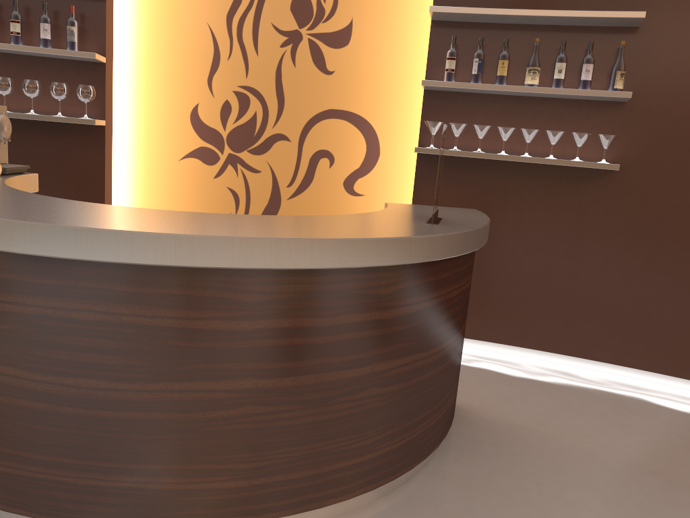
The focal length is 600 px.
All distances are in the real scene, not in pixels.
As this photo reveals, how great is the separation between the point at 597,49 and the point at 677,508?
267 centimetres

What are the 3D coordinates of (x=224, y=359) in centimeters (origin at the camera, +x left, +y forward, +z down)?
(39, 192, 32)

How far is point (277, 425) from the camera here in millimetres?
2034

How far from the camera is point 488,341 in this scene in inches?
167

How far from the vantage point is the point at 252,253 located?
5.98ft

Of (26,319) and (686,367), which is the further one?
(686,367)

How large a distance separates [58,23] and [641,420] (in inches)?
175

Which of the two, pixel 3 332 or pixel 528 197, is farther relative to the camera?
pixel 528 197

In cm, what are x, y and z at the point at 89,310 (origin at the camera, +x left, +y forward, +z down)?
(79, 184, 16)

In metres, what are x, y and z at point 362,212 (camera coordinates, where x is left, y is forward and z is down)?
(-0.14, 4.99, -0.39)

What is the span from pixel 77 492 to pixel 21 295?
26.6 inches

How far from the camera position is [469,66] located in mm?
3968

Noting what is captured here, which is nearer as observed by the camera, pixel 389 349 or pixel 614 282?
pixel 389 349

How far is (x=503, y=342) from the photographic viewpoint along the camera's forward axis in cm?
422

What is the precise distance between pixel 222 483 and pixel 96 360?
59cm

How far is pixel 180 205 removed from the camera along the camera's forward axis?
16.6 feet

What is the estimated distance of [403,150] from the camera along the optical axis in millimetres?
4877

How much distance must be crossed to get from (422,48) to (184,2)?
192 cm

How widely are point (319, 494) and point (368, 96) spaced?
343 centimetres

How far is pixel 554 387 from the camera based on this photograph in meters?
3.77

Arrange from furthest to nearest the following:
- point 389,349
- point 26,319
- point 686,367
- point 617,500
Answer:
point 686,367
point 617,500
point 389,349
point 26,319

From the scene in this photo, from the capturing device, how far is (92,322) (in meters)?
1.85

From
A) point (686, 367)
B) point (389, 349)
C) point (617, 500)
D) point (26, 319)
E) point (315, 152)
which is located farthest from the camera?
point (315, 152)
